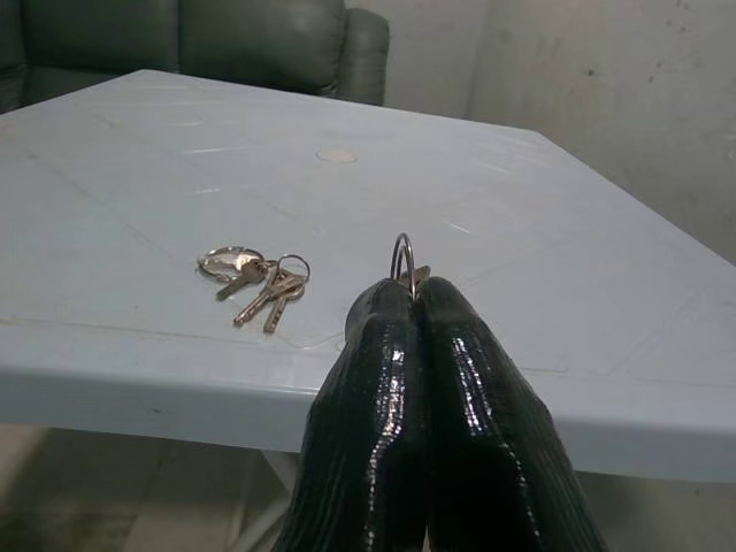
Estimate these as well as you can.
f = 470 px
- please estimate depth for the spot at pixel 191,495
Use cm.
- 90.1 cm.
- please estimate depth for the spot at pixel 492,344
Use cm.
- 7.2 cm.
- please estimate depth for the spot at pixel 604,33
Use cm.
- 91.2 cm.
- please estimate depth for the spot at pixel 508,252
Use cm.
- 38.9 cm.
